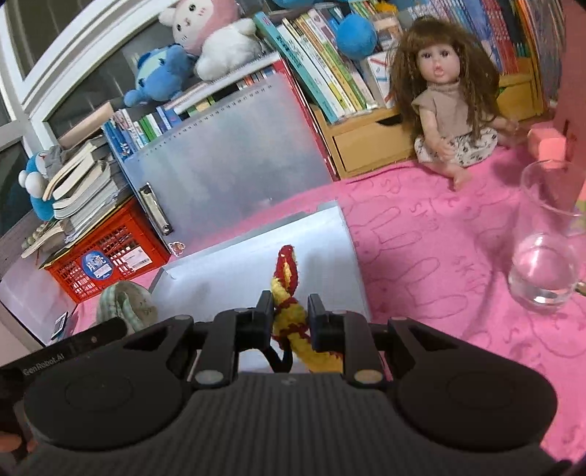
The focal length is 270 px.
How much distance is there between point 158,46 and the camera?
520 millimetres

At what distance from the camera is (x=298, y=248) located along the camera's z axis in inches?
13.92

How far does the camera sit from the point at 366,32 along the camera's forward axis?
1.138ft

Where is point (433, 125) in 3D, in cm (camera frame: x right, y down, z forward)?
(20.7, -15.4, 33.2)

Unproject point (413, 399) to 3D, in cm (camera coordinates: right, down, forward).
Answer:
(2.6, 3.5, 4.6)

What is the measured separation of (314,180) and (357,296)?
0.25m

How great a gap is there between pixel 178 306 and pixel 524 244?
415 mm

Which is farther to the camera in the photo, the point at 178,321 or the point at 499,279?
the point at 499,279

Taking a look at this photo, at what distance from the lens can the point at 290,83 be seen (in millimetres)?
389

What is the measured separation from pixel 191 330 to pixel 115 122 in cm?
46.7

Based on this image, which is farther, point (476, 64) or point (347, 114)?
point (347, 114)

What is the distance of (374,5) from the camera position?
1.177 ft

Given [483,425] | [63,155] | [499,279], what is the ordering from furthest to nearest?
[63,155]
[499,279]
[483,425]

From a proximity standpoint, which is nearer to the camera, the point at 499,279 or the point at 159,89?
the point at 499,279

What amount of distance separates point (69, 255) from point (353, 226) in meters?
0.63

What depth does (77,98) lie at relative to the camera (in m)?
0.57

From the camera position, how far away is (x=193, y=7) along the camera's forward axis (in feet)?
1.23

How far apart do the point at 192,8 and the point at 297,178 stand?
0.41m

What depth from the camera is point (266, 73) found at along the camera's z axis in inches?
15.63

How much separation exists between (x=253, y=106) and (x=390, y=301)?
351 millimetres

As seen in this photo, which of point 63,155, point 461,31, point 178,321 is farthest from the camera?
point 63,155

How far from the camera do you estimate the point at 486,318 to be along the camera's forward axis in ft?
0.56

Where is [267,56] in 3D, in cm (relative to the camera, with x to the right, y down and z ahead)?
(-3.6, -28.9, 38.0)
